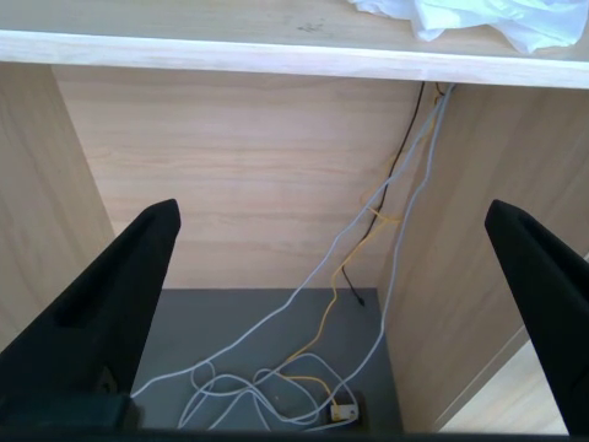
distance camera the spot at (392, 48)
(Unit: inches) 8.9 in.
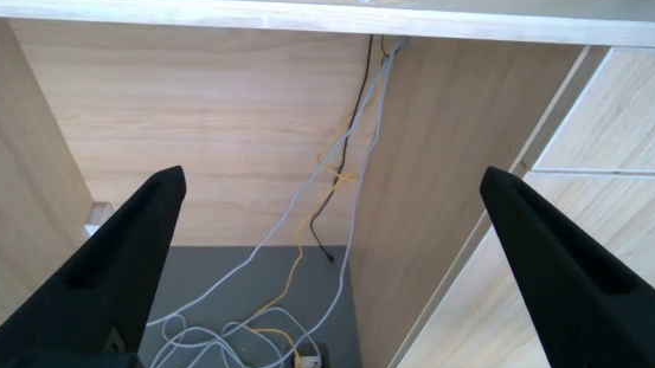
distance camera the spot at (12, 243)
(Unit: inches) 29.0 in.
